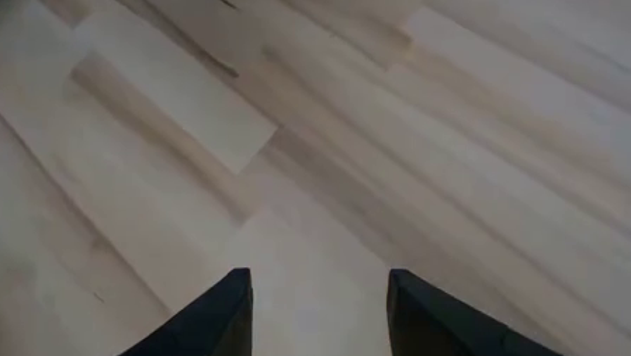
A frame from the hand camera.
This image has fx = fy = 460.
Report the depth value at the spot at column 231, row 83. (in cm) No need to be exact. approx. 32 centimetres
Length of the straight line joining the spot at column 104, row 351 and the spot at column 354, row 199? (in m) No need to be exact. approx. 0.19 metres
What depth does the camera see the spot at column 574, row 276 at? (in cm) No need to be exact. approx. 24 centimetres
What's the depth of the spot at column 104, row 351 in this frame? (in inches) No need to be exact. approx. 11 inches
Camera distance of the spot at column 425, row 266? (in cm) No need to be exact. approx. 25 centimetres
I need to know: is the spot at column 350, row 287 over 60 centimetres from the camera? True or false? false
